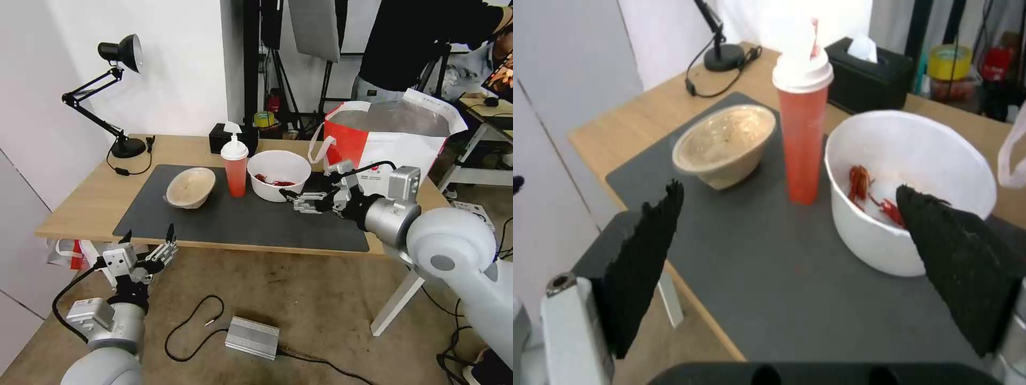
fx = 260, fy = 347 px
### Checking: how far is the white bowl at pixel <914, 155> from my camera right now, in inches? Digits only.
19

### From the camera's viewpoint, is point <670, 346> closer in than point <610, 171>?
No.

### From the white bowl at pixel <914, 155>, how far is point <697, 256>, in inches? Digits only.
16

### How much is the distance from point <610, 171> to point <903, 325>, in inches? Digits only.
25

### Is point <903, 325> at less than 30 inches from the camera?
Yes.

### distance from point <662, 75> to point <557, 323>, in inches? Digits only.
52

